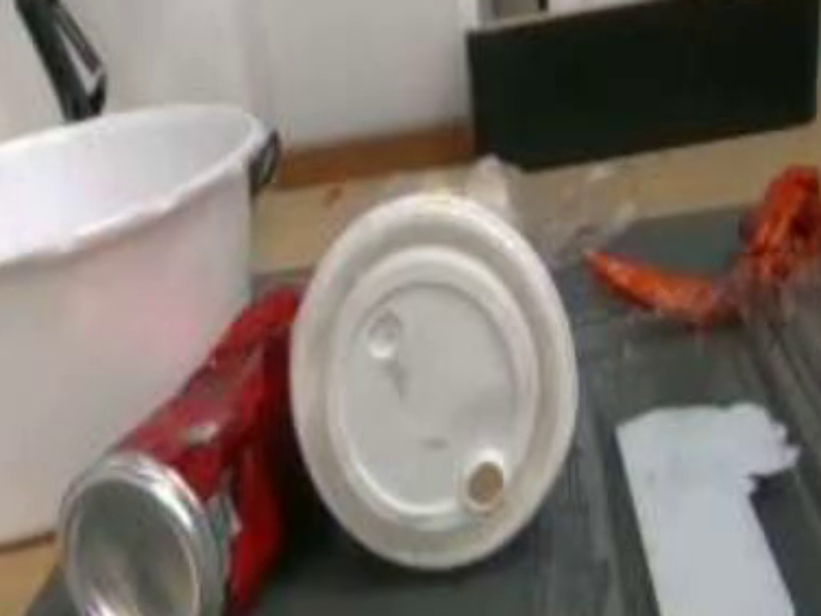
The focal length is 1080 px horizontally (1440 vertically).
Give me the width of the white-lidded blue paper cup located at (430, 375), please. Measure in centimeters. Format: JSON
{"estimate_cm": 8.9}
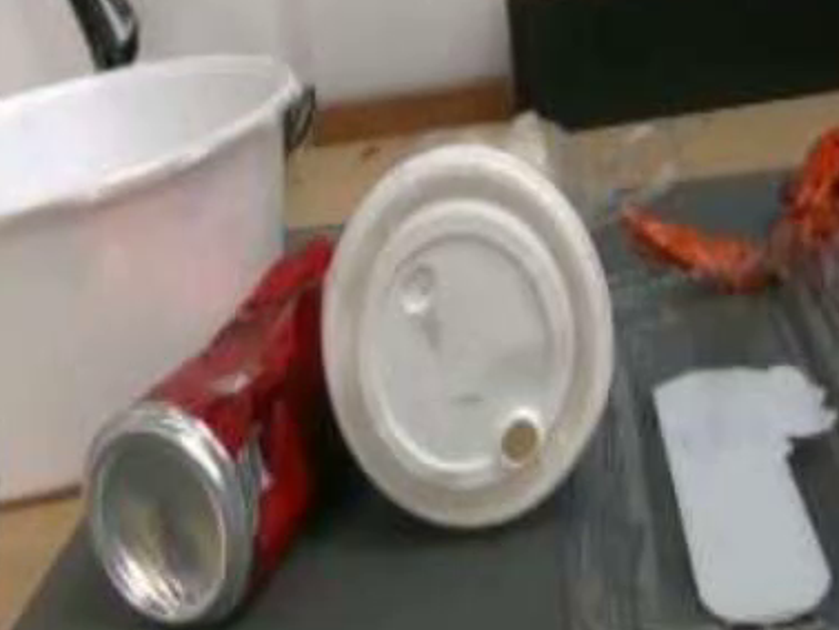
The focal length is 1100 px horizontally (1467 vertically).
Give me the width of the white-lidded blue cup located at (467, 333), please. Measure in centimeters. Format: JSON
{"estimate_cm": 8.8}
